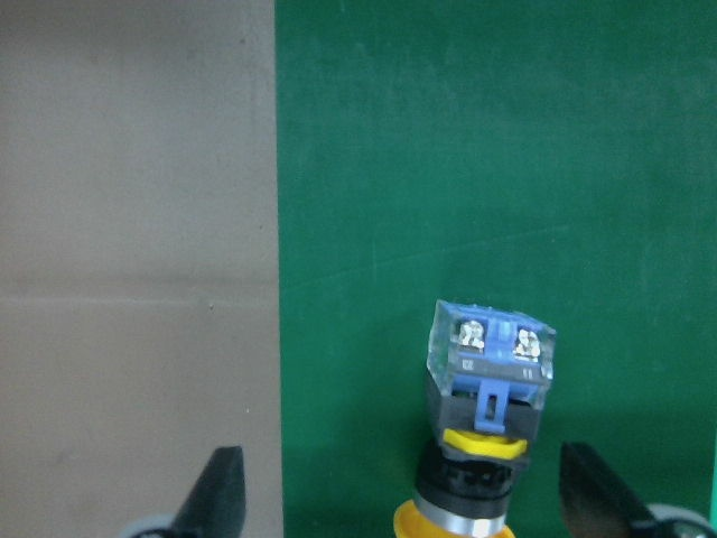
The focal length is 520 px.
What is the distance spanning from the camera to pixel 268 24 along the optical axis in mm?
233

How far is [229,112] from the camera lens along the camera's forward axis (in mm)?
237

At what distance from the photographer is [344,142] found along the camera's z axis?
0.546 feet

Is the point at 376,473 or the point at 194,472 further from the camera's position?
the point at 194,472

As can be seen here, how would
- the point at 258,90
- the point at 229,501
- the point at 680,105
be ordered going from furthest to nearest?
the point at 258,90 > the point at 680,105 > the point at 229,501

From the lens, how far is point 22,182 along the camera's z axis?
0.791 feet

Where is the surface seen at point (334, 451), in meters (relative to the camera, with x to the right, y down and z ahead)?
(-0.010, 0.063, 0.176)

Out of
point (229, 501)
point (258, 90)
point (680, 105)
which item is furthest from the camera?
point (258, 90)

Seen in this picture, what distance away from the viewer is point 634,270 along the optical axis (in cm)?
16.9

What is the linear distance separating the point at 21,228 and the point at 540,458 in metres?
0.246

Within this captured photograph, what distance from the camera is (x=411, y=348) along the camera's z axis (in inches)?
6.80

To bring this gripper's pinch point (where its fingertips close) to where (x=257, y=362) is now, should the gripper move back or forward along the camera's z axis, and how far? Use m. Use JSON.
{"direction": "forward", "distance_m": 0.088}

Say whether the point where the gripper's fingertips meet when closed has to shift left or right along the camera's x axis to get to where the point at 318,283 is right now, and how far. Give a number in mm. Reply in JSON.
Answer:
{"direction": "left", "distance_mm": 26}

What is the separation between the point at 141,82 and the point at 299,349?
0.497 feet

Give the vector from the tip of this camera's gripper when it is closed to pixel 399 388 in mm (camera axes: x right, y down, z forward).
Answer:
(1, -19, 14)

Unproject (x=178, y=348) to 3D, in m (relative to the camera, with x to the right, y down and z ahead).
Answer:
(-0.089, 0.039, 0.247)

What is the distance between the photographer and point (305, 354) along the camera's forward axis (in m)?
0.173

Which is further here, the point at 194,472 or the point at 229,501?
the point at 194,472

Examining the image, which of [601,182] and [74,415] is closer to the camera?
[601,182]

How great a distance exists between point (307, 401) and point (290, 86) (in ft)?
0.339

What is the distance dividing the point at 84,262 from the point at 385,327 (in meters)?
0.158

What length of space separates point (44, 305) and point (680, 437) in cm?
27.2

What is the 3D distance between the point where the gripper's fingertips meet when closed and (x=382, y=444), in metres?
0.017

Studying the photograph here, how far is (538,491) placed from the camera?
0.581 feet

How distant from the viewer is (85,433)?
0.825 ft

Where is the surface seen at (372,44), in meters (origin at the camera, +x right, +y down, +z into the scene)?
(0.002, -0.070, 0.163)

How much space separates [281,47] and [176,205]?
0.107 meters
